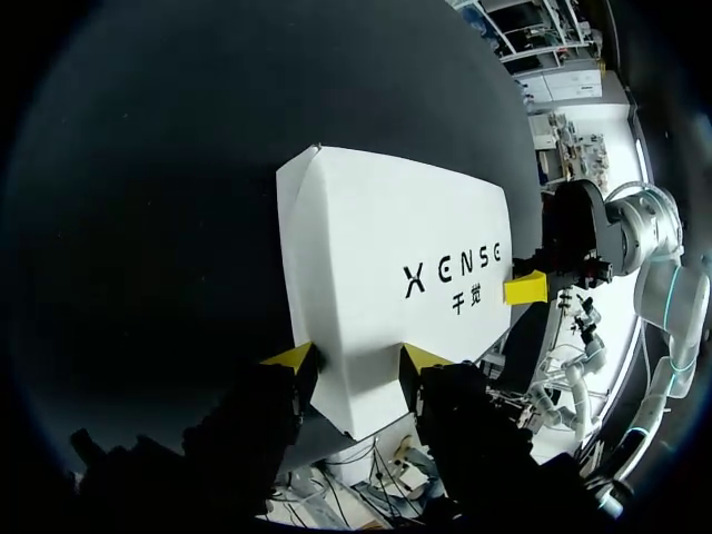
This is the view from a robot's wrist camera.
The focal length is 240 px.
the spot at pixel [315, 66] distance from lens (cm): 11.3
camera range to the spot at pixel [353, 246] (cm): 9.1
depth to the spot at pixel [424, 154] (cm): 17.6
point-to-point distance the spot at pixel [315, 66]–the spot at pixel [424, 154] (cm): 11.1
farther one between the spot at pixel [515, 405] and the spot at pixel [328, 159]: spot at pixel [515, 405]
